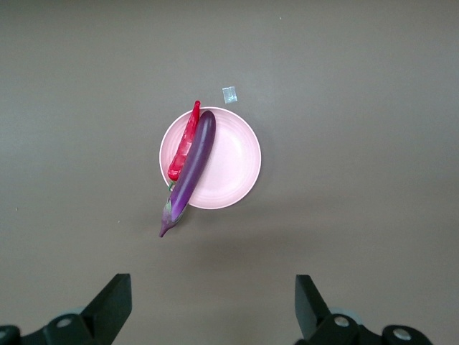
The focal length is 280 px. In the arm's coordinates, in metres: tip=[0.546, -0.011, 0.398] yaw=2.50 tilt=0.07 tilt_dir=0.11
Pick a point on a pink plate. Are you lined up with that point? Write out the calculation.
Pink plate: at (230, 175)
Spot straight below the gripper: (236, 180)
Offset right in the image: about -0.012 m
Offset up in the image: about 0.010 m
Image right, in the arm's axes = (cos(yaw), sin(yaw)) = (cos(2.50), sin(2.50)) = (-0.801, 0.598)
Image up, in the arm's axes = (-sin(yaw), cos(yaw)) = (-0.598, -0.801)
Move = offset right * image right + offset up * image up = -0.012 * (-0.801, 0.598) + 0.010 * (-0.598, -0.801) = (0.004, -0.015) m
Goal = tip + move = (0.546, -0.011) + (0.004, -0.015) = (0.550, -0.026) m
Length of the move = sqrt(0.004^2 + (-0.015)^2) = 0.016 m
Lined up (within 0.02 m)? 0.016 < 0.02, so yes
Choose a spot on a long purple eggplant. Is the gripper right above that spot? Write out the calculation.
Long purple eggplant: at (203, 141)
Spot straight below the gripper: (236, 180)
Offset right in the image: about -0.059 m
Offset up in the image: about 0.077 m
Image right, in the arm's axes = (cos(yaw), sin(yaw)) = (cos(2.50), sin(2.50)) = (-0.801, 0.598)
Image up, in the arm's axes = (-sin(yaw), cos(yaw)) = (-0.598, -0.801)
Move = offset right * image right + offset up * image up = -0.059 * (-0.801, 0.598) + 0.077 * (-0.598, -0.801) = (0.001, -0.097) m
Goal = tip + move = (0.546, -0.011) + (0.001, -0.097) = (0.547, -0.108) m
Length of the move = sqrt(0.001^2 + (-0.097)^2) = 0.097 m
Lined up (within 0.02 m)? 0.097 >= 0.02, so no
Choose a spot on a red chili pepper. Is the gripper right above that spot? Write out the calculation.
Red chili pepper: at (177, 163)
Spot straight below the gripper: (236, 180)
Offset right in the image: about -0.113 m
Offset up in the image: about 0.037 m
Image right, in the arm's axes = (cos(yaw), sin(yaw)) = (cos(2.50), sin(2.50)) = (-0.801, 0.598)
Image up, in the arm's axes = (-sin(yaw), cos(yaw)) = (-0.598, -0.801)
Move = offset right * image right + offset up * image up = -0.113 * (-0.801, 0.598) + 0.037 * (-0.598, -0.801) = (0.068, -0.097) m
Goal = tip + move = (0.546, -0.011) + (0.068, -0.097) = (0.614, -0.108) m
Length of the move = sqrt(0.068^2 + (-0.097)^2) = 0.118 m
Lined up (within 0.02 m)? 0.118 >= 0.02, so no
